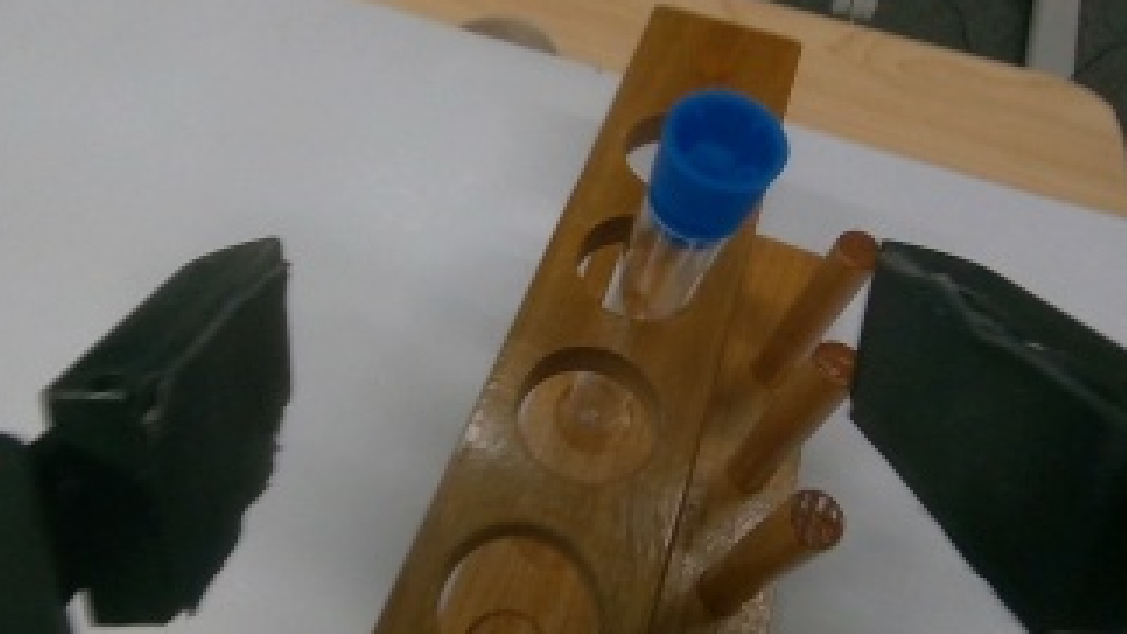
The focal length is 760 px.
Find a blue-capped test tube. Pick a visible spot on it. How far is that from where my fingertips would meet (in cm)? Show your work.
Where the fingertips would meet: at (556, 288), depth ≈ 11.2 cm
Blue-capped test tube: at (722, 148), depth ≈ 10.1 cm
Ahead = object depth - fingertip depth = 10.1 - 11.2 = -1.1 cm
Right of the fingertips ≈ 2.1 cm
Down from the fingertips ≈ -1.9 cm
Total distance = √(ahead² + right² + down²) = √((-1.1)² + 2.1² + (-1.9)²) = 3.0 cm
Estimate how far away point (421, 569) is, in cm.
10.5
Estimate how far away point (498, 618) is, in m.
0.10
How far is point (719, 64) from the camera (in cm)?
16.8
